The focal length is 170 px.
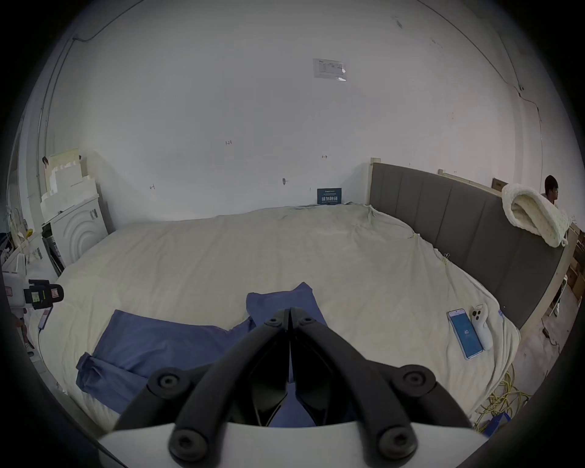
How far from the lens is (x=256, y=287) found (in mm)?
463

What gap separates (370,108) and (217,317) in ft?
4.573

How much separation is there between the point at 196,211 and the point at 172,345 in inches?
38.98

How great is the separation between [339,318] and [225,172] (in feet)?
3.368

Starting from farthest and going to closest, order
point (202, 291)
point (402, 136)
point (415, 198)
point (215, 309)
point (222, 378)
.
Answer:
point (402, 136)
point (415, 198)
point (202, 291)
point (215, 309)
point (222, 378)

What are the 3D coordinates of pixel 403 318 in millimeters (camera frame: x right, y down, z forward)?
(265, 201, 328)

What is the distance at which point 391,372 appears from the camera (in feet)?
0.157

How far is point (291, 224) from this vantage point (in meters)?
0.841

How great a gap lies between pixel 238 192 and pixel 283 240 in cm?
57.6

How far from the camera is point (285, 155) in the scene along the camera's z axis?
3.321 ft

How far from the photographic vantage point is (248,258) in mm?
595

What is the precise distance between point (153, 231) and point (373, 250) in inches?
47.26

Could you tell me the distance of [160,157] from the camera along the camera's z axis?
885mm

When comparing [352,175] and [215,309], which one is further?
[352,175]

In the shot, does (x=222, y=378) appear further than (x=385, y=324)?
No

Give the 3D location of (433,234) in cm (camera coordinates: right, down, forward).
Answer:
(55.3, 0.1, 53.6)

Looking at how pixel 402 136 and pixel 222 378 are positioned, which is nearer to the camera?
pixel 222 378

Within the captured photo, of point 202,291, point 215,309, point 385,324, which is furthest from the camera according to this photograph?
point 202,291

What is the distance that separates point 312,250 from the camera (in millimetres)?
616

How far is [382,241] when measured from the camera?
0.629m

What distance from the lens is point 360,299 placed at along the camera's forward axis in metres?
0.403

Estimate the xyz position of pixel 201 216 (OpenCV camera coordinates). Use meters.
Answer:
(-0.639, -0.129, 1.104)

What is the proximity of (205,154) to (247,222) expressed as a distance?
54.5 centimetres
